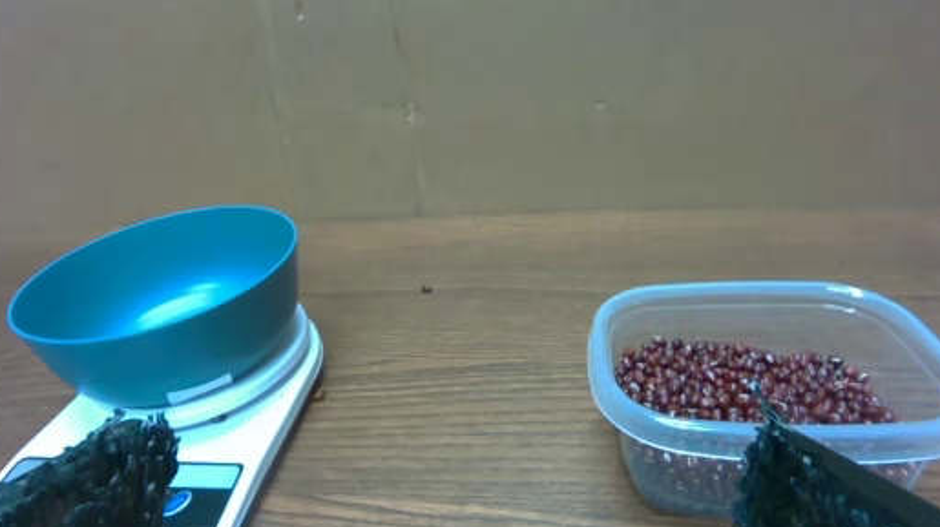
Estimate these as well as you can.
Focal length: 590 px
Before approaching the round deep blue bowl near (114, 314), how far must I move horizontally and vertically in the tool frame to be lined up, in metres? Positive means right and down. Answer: -0.246, 0.149
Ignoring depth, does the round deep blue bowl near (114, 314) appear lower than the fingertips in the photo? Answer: no
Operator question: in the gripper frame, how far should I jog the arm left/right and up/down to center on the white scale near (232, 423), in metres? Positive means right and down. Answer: -0.137, 0.172
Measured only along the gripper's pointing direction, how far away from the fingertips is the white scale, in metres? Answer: 0.196
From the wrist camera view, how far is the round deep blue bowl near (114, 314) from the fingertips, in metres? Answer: 0.399
